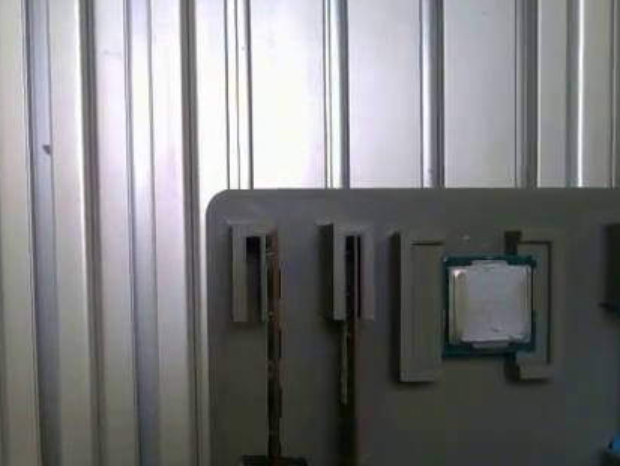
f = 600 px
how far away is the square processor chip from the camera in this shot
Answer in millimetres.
223
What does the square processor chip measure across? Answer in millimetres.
34
